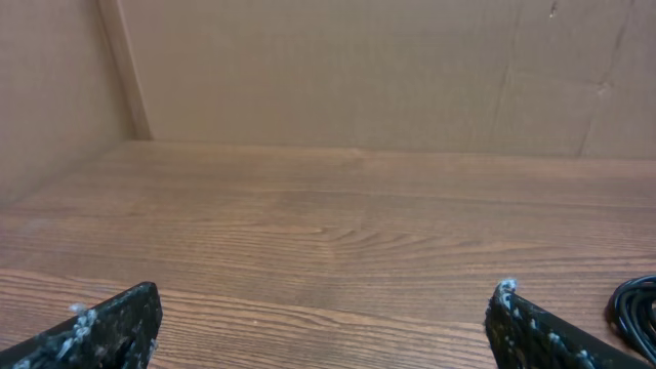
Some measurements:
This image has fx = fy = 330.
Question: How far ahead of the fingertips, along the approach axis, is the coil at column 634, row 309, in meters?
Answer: approximately 0.131 m

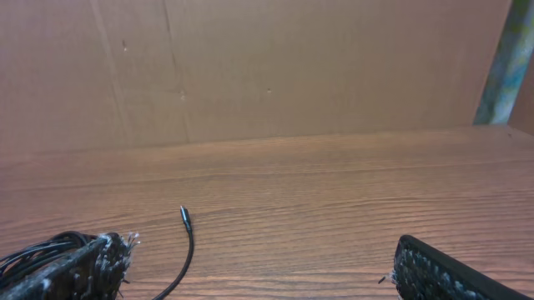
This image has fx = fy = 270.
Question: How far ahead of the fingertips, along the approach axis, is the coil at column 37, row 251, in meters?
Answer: approximately 0.174 m

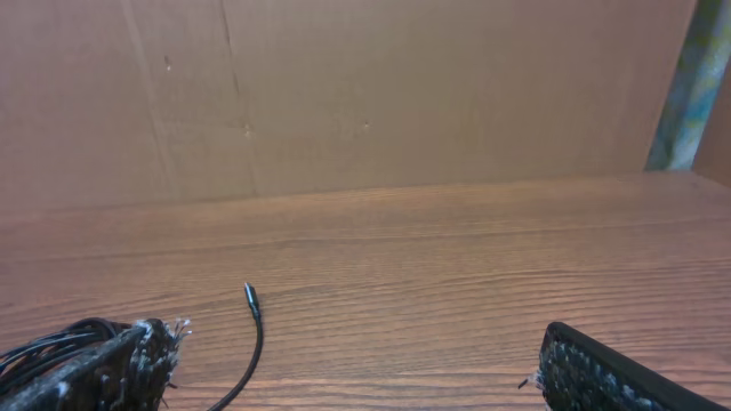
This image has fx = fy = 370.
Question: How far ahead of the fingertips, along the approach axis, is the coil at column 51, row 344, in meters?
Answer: approximately 0.170 m

